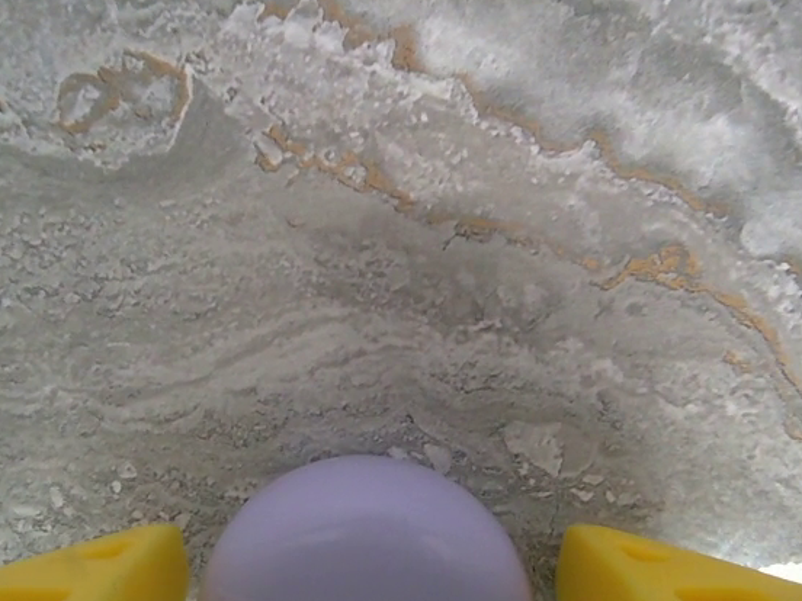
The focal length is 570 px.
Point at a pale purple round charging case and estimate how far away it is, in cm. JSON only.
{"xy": [362, 574], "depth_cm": 7.5}
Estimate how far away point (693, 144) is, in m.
0.084
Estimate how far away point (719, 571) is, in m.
0.071
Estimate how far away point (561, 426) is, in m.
0.091
